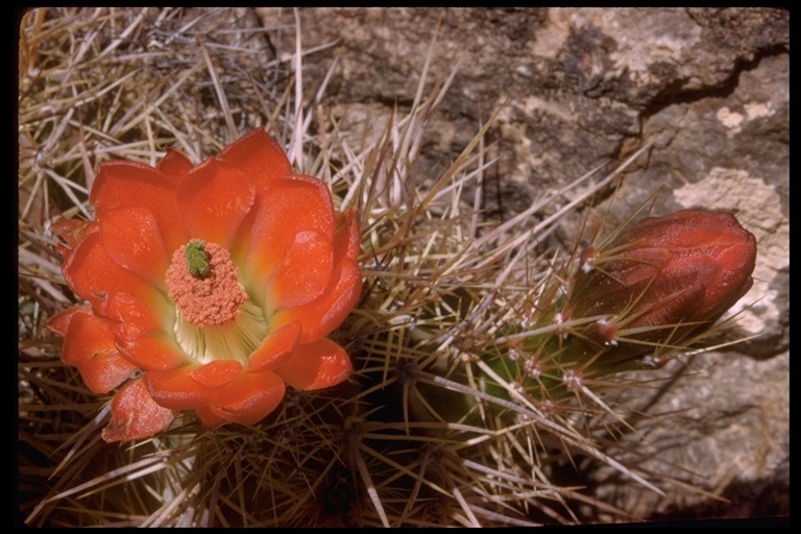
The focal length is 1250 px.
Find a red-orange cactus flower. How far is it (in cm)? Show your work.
Position in the image: (208, 286)
Endpoints: (64, 358), (352, 211)
Span in the image = √((352 - 64)² + (358 - 211)²) = 323 px
True span ≈ 5.8 cm
Distance from the camera = focal length · true span / span in the image = 1250 · 5.8 / 323 = 22.4 cm
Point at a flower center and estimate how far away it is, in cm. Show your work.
Position in the image: (212, 305)
Endpoints: (186, 244), (242, 363)
Span in the image = √((242 - 186)² + (363 - 244)²) = 132 px
True span ≈ 2.4 cm
Distance from the camera = focal length · true span / span in the image = 1250 · 2.4 / 132 = 22.7 cm
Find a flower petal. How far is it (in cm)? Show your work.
Position in the image: (286, 221)
Endpoints: (245, 276), (318, 179)
Span in the image = √((318 - 245)² + (276 - 179)²) = 121 px
True span ≈ 2.2 cm
Distance from the camera = focal length · true span / span in the image = 1250 · 2.2 / 121 = 22.7 cm
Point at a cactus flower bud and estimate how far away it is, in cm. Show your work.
Position in the image: (657, 287)
Endpoints: (563, 347), (747, 231)
Span in the image = √((747 - 563)² + (347 - 231)²) = 218 px
True span ≈ 4.1 cm
Distance from the camera = focal length · true span / span in the image = 1250 · 4.1 / 218 = 23.5 cm
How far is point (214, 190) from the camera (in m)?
0.226
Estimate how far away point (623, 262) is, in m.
0.238
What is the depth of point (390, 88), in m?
0.315
